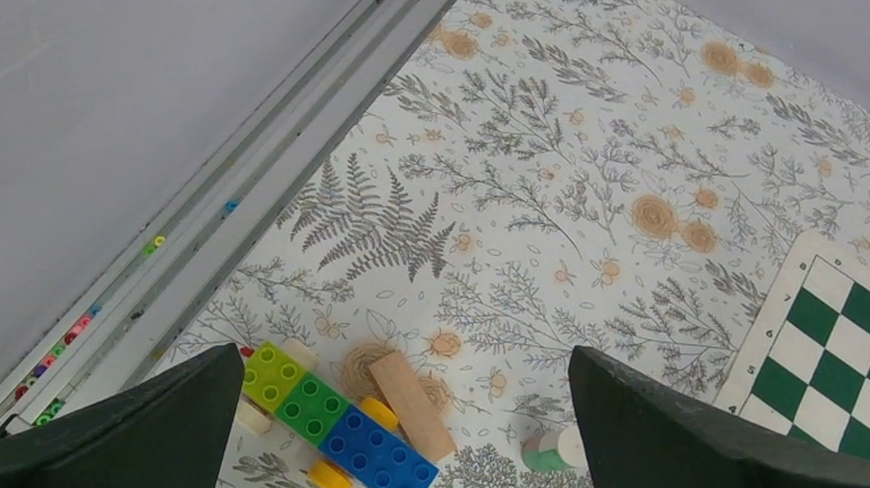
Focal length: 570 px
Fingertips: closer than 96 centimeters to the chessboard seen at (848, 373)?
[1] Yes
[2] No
1
